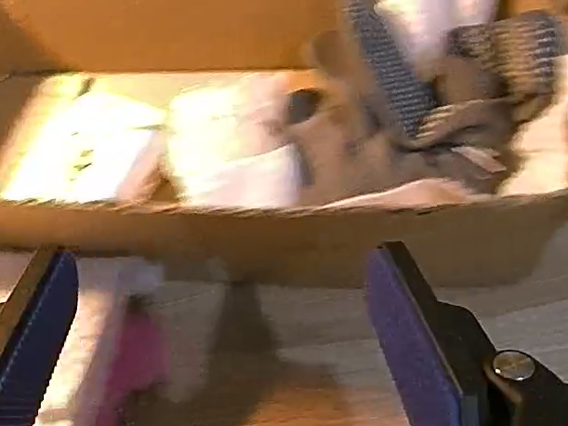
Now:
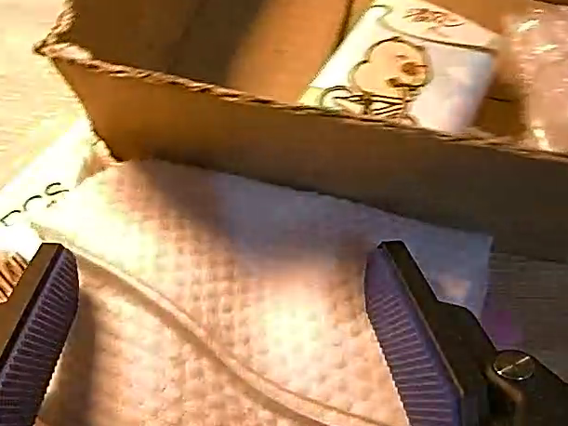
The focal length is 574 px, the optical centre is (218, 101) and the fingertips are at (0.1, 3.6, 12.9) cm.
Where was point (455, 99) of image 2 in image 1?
[125, 171]
